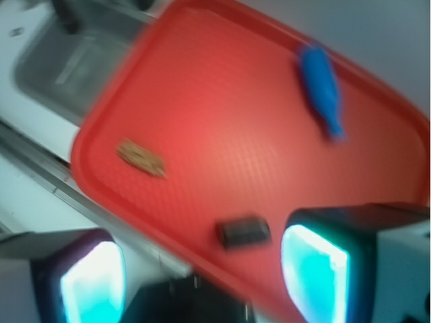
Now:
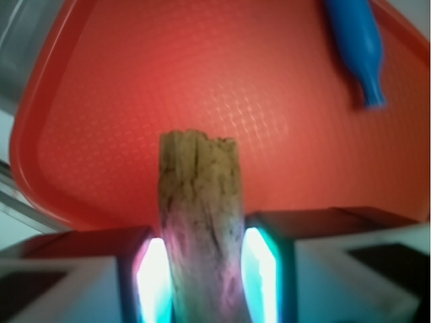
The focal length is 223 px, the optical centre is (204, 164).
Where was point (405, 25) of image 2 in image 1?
[362, 83]
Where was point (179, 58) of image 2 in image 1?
[203, 98]
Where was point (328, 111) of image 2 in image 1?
[304, 139]
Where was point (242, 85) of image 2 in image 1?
[244, 118]
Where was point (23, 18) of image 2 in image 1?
[98, 60]
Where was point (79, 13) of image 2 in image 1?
[141, 63]
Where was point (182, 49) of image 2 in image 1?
[206, 92]
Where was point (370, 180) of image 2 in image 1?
[338, 192]
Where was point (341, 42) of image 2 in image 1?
[311, 94]
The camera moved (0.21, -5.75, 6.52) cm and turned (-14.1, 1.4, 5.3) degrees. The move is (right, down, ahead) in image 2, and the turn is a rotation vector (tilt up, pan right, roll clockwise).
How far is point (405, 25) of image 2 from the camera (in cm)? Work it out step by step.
Same point in image 1: (362, 83)
Lens distortion: too large to triangulate
Depth ≈ 16.4 cm
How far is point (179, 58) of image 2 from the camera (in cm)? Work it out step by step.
Same point in image 1: (203, 98)
Lens distortion: small
With the camera's turn undone = (203, 98) rotated by (14.1, -1.4, -5.3) degrees = (188, 33)
Shift in y = 33 - 58 = -25 px
Pixels from centre = 33 - 164 = -131 px
Depth = (focal length × move down - pixels from centre × move ahead) / shift = (223 × (-5.75) - (-131) × 6.52) / (-25) = (-1282.25 - (-854.12)) / (-25) = -428.13 / (-25) = 17.1 cm
